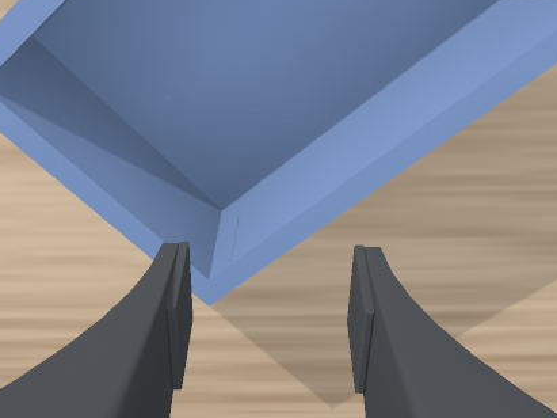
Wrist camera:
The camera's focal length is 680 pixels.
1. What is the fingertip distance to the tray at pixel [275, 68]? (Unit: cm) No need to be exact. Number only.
9
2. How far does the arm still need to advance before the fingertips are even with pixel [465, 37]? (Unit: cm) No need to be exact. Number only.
8
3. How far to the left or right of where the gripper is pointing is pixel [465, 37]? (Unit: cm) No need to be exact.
5 to the right
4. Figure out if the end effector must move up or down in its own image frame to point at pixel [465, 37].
up
